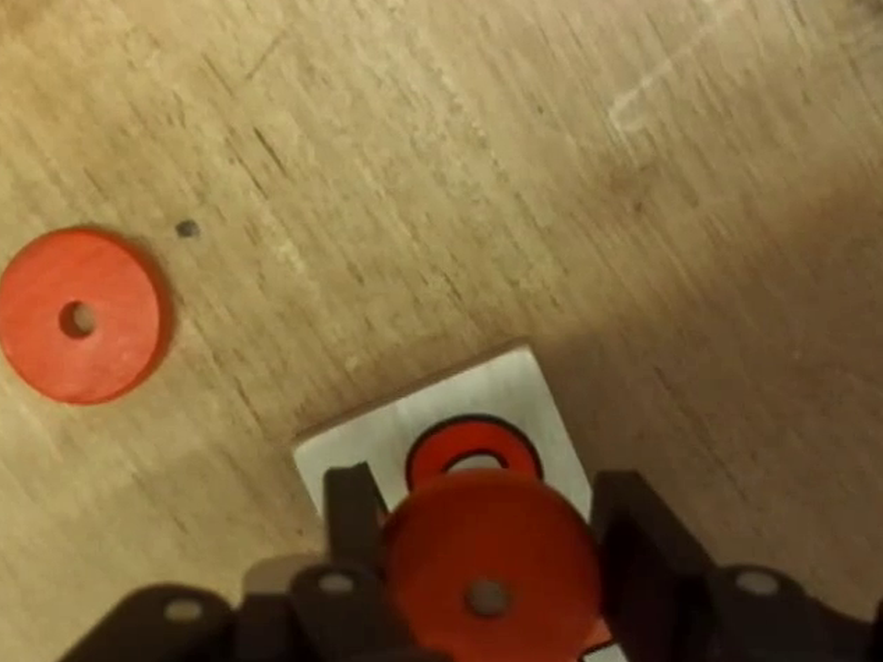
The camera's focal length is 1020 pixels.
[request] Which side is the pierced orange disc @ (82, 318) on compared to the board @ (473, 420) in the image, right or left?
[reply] left
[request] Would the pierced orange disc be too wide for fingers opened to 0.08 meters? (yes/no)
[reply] No
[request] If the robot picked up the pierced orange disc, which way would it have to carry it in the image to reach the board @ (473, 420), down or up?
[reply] down
